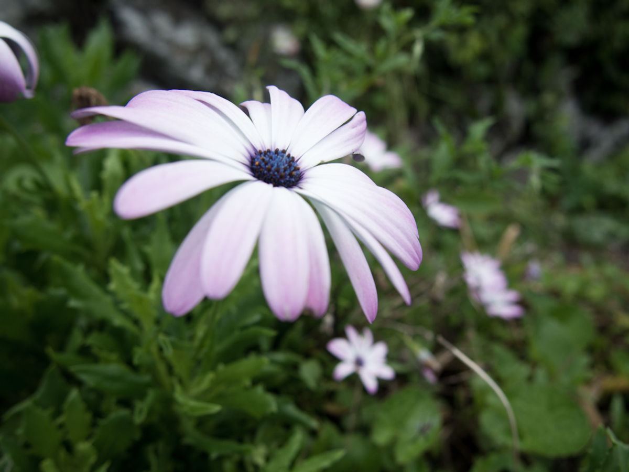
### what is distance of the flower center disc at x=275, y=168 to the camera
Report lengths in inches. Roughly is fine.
5 in.

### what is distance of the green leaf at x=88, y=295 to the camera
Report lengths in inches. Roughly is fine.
7 in.

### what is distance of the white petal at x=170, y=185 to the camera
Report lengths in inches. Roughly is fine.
4 in.

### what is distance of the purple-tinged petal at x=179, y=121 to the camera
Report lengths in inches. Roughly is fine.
5 in.

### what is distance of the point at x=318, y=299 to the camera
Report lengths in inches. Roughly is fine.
4 in.

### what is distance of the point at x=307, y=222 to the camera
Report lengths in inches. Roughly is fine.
5 in.

